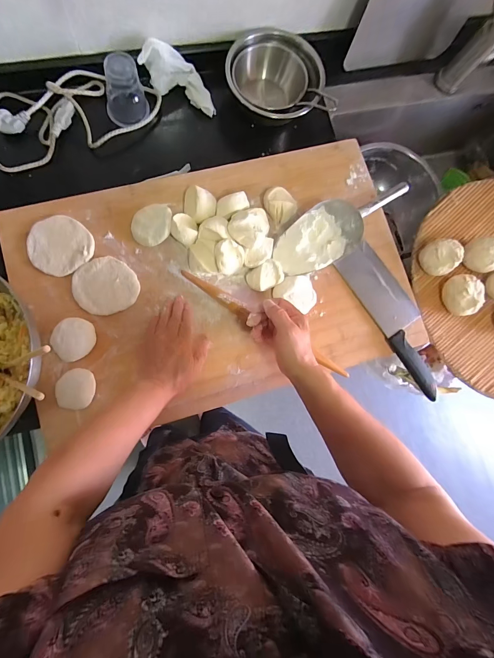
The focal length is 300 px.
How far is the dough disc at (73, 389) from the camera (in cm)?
44.7
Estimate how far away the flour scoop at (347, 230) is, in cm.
49.7
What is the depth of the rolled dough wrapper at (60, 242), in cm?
47.3
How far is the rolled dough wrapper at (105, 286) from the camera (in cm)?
47.5
